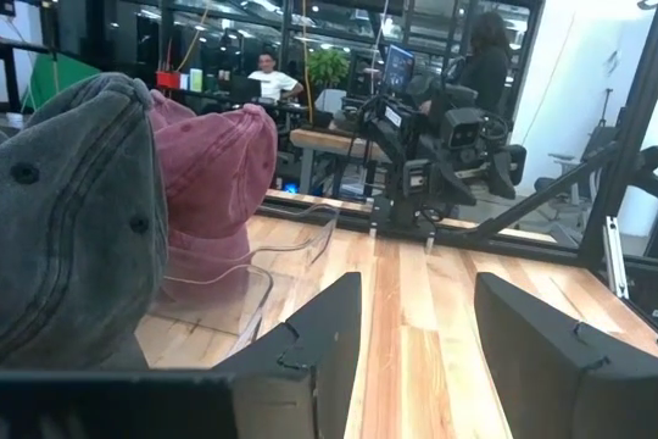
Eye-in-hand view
the grey hat at 78,188 observed depth = 0.193 m
lateral move to align with the grey hat at 78,188 = Left: 0.162 m
